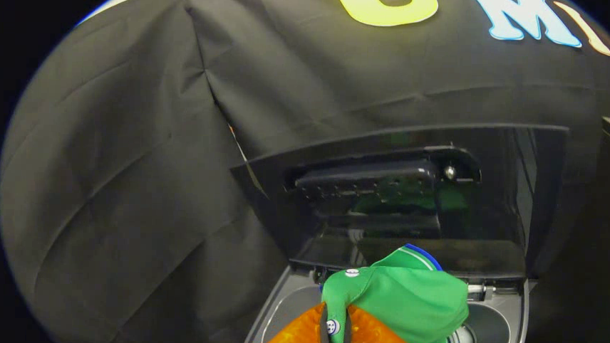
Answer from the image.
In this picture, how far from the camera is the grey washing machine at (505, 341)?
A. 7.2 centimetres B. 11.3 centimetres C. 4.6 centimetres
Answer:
B.
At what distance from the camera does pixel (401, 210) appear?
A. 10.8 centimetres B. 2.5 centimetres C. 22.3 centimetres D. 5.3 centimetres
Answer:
C.
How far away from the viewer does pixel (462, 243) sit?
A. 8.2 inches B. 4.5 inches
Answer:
A.
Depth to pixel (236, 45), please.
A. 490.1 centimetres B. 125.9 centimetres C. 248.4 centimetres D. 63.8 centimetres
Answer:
D.
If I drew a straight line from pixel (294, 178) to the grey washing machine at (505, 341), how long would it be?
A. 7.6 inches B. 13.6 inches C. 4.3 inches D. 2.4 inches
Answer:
B.
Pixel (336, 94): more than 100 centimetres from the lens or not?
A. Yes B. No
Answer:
B.
